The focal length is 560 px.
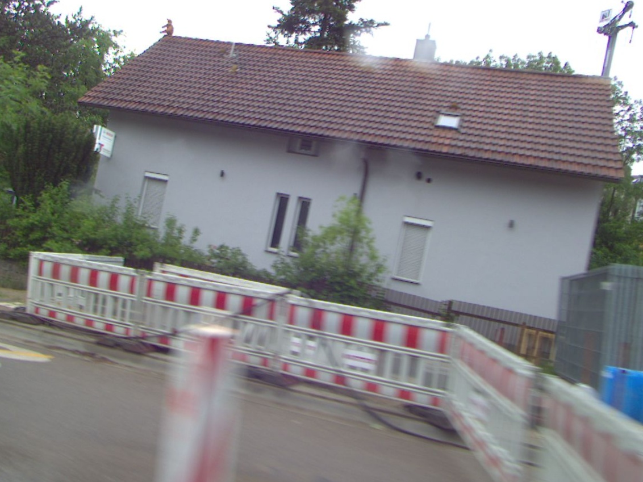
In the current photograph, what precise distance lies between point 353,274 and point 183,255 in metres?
4.03

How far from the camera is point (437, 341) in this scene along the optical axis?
642 centimetres

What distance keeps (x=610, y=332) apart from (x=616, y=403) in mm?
1102

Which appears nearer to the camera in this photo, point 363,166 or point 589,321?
point 589,321

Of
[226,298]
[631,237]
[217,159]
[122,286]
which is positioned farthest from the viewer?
[631,237]

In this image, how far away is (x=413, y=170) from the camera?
46.1 ft

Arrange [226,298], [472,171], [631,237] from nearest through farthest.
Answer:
[226,298], [472,171], [631,237]

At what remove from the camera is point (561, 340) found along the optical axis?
11.3 meters

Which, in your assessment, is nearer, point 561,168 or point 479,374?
point 479,374

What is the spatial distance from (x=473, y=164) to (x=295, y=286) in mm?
4945

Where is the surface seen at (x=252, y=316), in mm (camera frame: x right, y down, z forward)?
(-913, 951, 7244)

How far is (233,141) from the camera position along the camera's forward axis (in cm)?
1512

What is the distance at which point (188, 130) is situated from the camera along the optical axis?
609 inches

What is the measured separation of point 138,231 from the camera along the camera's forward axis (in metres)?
13.3

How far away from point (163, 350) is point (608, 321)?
21.3ft

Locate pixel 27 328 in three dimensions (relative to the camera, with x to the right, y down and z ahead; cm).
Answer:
(-448, 129, 819)

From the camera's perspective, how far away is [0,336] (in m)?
7.98

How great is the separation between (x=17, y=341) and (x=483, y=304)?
985cm

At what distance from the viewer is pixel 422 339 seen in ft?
21.2

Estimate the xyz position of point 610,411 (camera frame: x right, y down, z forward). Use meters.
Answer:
(3.66, 2.09, 7.32)

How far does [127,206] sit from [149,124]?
7.68 feet

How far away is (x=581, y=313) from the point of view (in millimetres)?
10228

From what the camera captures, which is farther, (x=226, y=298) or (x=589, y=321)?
(x=589, y=321)
